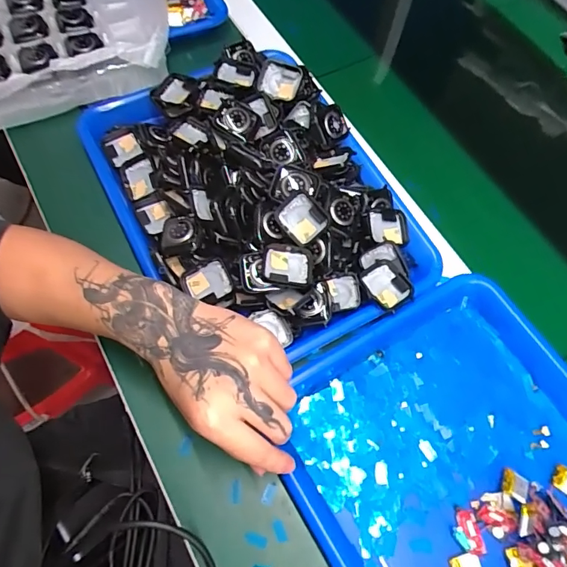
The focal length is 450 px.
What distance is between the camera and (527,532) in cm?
32.6

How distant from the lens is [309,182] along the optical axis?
393 millimetres

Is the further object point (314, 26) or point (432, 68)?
point (432, 68)

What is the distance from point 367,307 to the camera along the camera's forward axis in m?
0.393

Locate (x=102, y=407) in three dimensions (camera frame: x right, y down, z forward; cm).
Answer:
(-23.1, 15.8, 57.3)

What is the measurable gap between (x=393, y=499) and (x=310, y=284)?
0.183 m

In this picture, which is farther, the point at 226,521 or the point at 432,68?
the point at 432,68

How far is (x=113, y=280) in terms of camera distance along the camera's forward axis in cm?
33.7

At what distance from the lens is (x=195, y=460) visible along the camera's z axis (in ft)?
1.200

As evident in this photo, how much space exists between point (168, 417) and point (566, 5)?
28.74 inches

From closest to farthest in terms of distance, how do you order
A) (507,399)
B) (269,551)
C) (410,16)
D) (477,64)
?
1. (269,551)
2. (507,399)
3. (477,64)
4. (410,16)

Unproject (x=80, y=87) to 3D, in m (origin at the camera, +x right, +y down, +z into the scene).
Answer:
(-0.219, -0.211, 0.484)

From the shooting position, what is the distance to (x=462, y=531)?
34.5cm

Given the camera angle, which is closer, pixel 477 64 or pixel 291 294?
pixel 291 294

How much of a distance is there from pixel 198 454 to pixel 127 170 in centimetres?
27.6

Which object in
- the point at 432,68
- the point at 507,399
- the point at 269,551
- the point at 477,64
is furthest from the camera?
the point at 432,68

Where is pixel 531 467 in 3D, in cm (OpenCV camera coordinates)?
(20.3, 15.0, 36.7)

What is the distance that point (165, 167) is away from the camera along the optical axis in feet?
1.425

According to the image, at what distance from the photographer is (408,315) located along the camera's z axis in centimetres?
40.0

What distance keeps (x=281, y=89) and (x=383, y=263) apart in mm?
213

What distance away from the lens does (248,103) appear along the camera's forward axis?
0.444 metres

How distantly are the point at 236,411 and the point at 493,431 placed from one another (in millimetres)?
233

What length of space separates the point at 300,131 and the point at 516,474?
363mm
